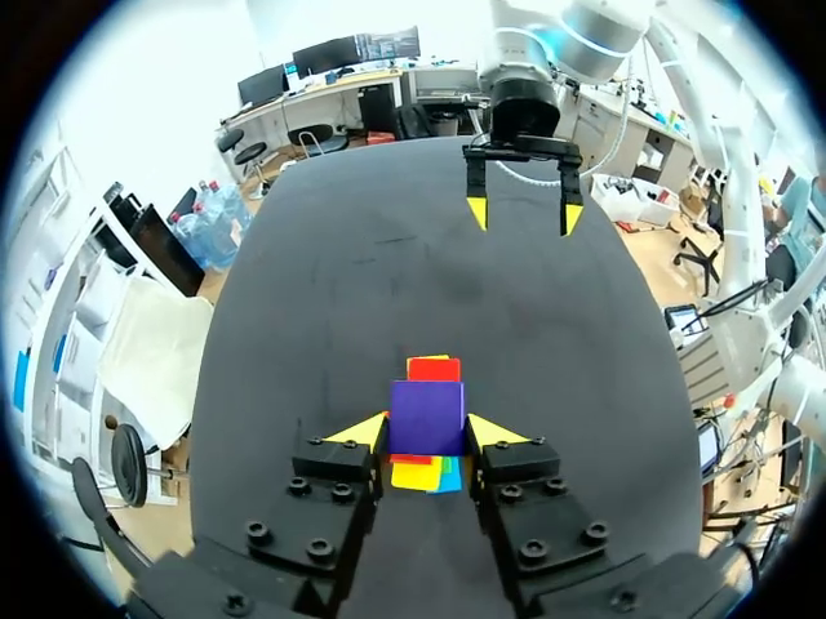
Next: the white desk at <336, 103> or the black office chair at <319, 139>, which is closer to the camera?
black office chair
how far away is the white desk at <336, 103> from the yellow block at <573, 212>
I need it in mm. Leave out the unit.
3045
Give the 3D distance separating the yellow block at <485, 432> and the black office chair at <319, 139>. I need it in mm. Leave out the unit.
1771
